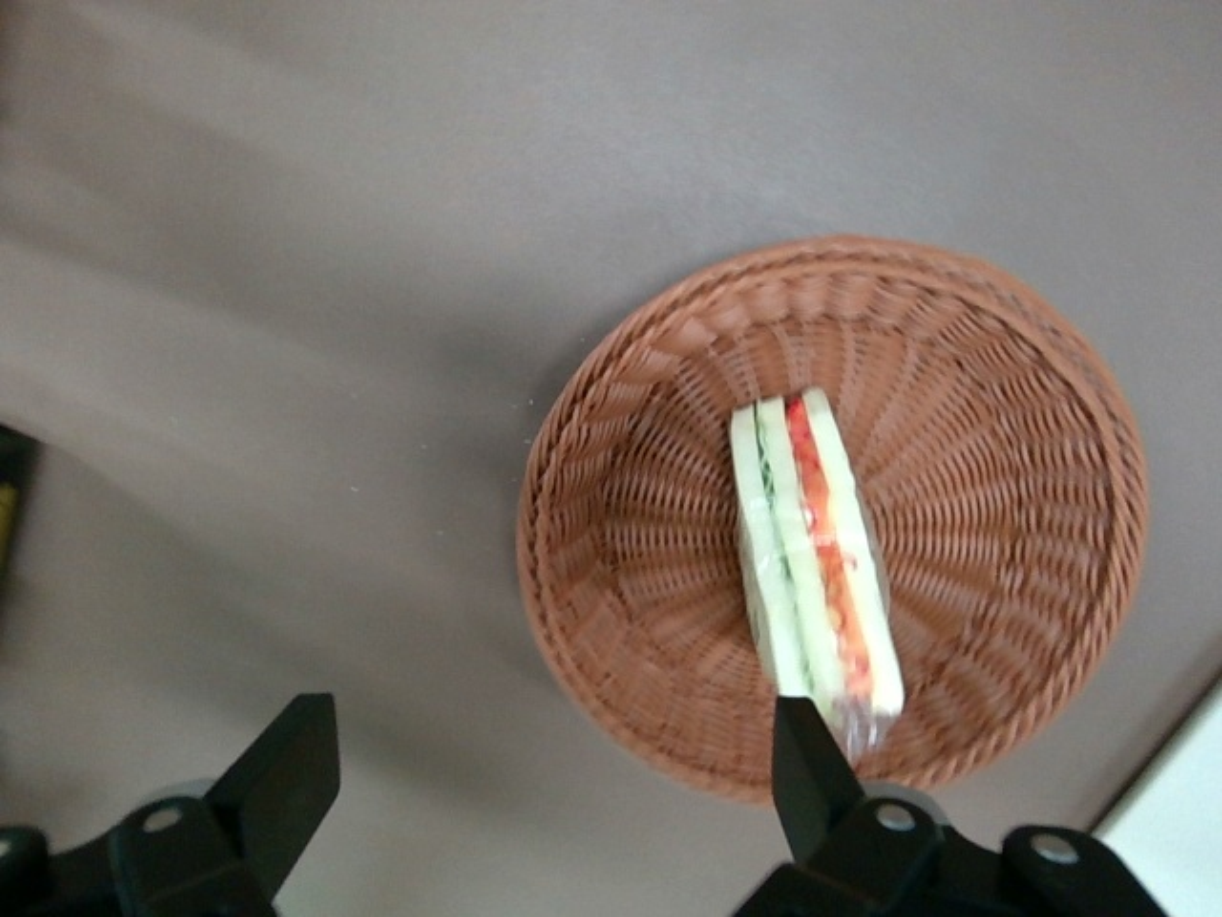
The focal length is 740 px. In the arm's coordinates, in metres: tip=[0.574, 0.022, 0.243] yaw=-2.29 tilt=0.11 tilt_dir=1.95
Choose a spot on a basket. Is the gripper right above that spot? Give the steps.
Basket: at (631, 438)
Where the gripper would land: (611, 454)
Gap right in the picture ~ 0.010 m
Gap up in the picture ~ 0.007 m
Picture right, in the arm's axes = (cos(yaw), sin(yaw)) = (cos(-2.29), sin(-2.29)) = (-0.659, -0.752)
Picture up, in the arm's axes = (-sin(yaw), cos(yaw)) = (0.752, -0.659)
Move = gap right * picture right + gap up * picture up = 0.010 * (-0.659, -0.752) + 0.007 * (0.752, -0.659) = (-0.001, -0.012) m
Goal = tip + move = (0.574, 0.022) + (-0.001, -0.012) = (0.573, 0.010) m
Distance to move = sqrt((-0.001)**2 + (-0.012)**2) = 0.012 m
Lined up (within 0.02 m)? 0.012 < 0.02, so yes
